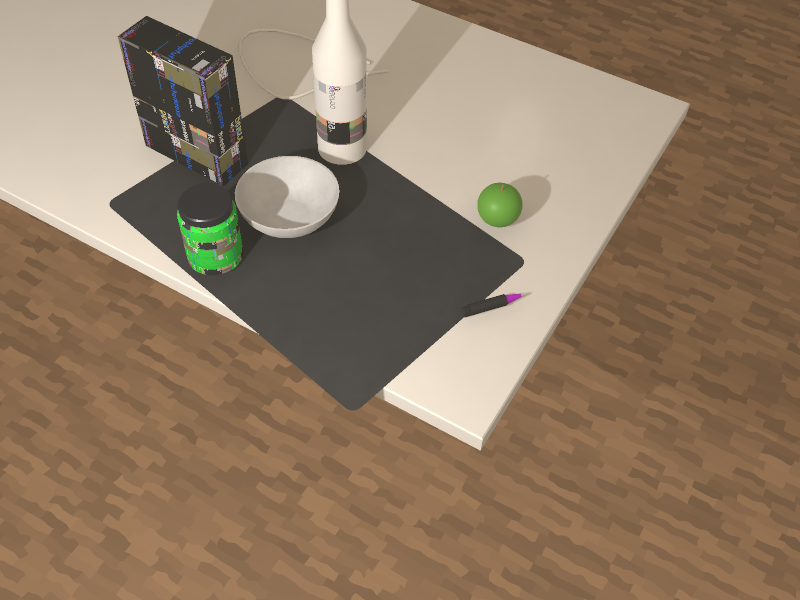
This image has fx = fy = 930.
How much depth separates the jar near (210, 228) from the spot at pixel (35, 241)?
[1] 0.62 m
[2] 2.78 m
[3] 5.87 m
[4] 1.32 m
[4] 1.32 m

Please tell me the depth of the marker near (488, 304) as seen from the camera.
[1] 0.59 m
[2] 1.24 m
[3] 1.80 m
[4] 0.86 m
[2] 1.24 m

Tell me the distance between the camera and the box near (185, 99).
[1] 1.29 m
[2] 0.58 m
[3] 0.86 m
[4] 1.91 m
[1] 1.29 m

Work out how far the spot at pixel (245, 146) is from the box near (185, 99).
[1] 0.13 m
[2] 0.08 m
[1] 0.13 m

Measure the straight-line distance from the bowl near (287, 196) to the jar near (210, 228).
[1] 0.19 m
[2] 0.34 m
[1] 0.19 m

